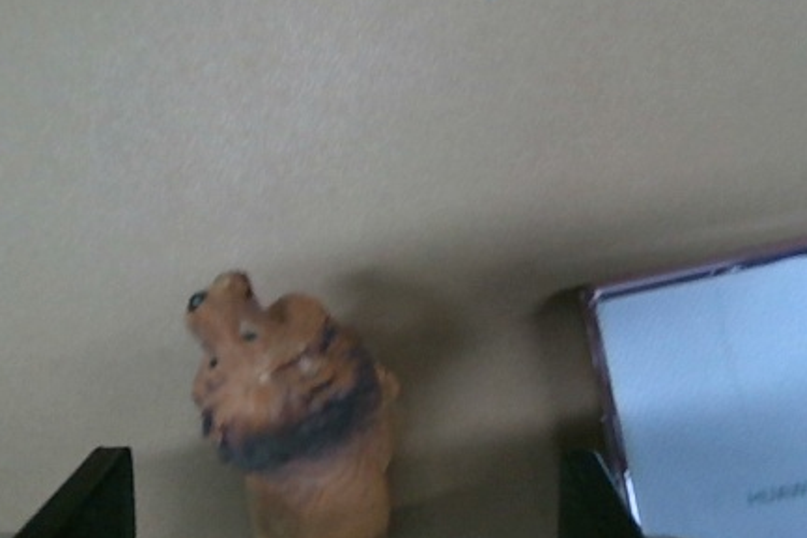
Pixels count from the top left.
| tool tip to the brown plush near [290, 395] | 40 millimeters |
